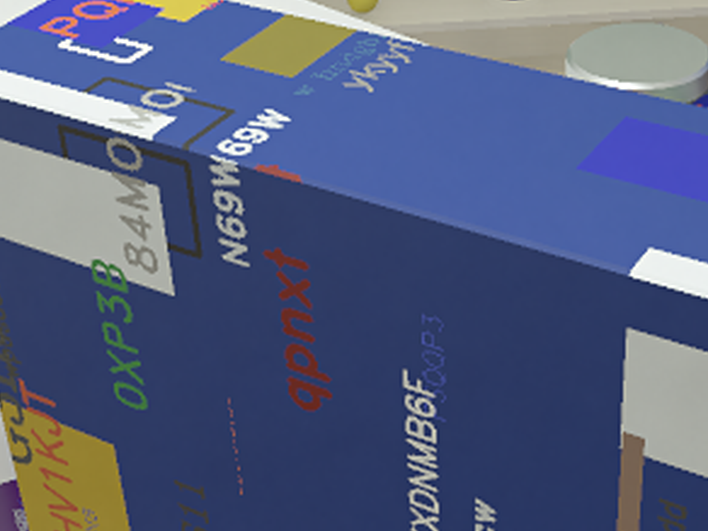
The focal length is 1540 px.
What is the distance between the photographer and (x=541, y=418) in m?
0.261

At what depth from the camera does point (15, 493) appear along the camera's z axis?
0.483 metres

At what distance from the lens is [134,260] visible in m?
0.300

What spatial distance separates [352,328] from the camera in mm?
275

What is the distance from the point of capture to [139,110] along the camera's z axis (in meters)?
0.287

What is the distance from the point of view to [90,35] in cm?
31.6

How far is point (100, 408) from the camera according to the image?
0.332 metres

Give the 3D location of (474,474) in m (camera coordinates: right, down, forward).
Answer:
(0.022, 0.038, 0.277)

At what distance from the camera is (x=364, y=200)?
25.8cm

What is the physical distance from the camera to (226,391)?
305 mm
